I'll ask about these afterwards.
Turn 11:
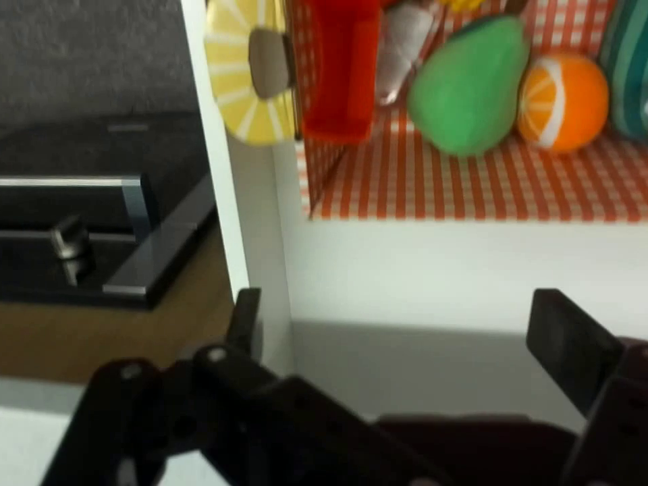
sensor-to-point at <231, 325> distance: 13.1 cm
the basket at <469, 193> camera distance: 30.6 cm
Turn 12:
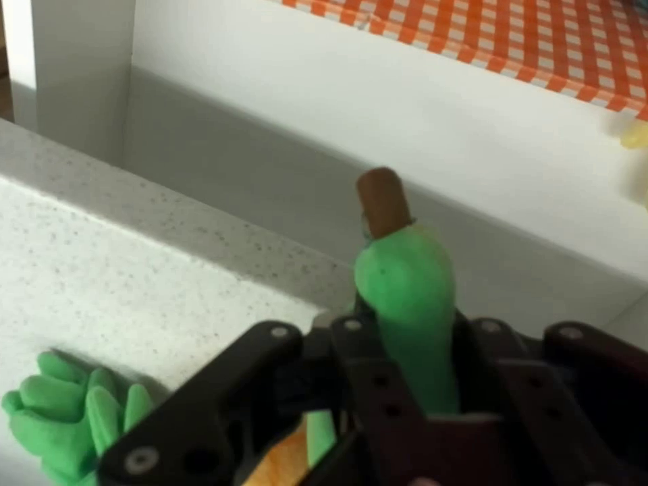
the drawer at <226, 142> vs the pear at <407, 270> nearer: The pear
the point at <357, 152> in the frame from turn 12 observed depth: 31.3 cm
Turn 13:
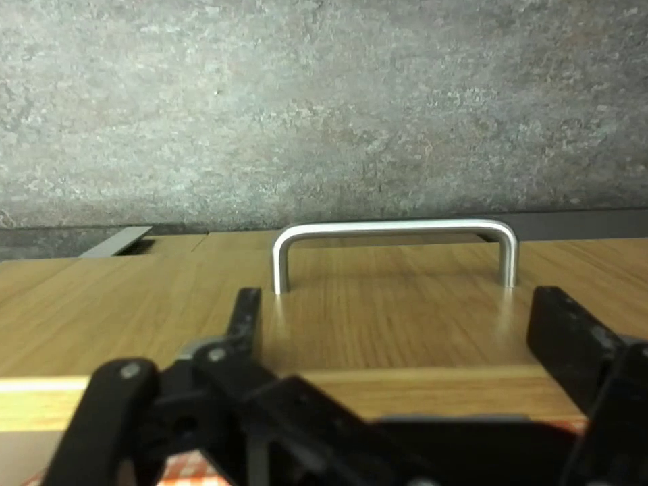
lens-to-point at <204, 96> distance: 93.2 cm
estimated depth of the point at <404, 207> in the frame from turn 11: 29.9 cm
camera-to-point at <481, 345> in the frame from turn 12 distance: 12.4 cm
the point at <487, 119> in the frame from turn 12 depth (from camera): 28.8 cm
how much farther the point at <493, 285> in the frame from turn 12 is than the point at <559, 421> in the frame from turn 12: 26.7 cm
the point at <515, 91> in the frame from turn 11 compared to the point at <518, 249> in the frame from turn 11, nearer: The point at <515, 91> in the frame from turn 11
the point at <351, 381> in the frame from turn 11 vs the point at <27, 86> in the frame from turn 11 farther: The point at <27, 86> in the frame from turn 11
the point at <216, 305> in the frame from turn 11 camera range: 46.2 cm
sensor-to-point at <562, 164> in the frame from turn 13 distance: 96.3 cm
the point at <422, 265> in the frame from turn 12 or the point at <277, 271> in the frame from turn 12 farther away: The point at <277, 271> in the frame from turn 12
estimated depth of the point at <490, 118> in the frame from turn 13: 94.1 cm
